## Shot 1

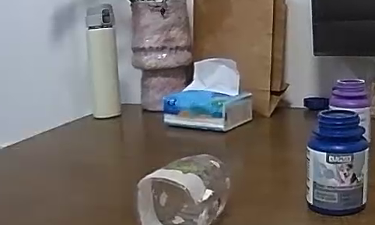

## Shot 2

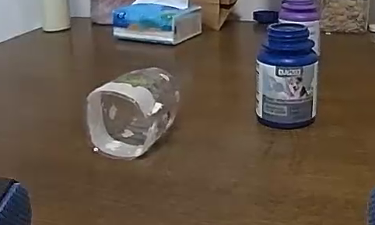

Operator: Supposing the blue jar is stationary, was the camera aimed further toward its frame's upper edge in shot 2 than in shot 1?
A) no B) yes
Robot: A) no
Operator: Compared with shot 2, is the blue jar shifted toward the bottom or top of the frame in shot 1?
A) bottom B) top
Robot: A) bottom
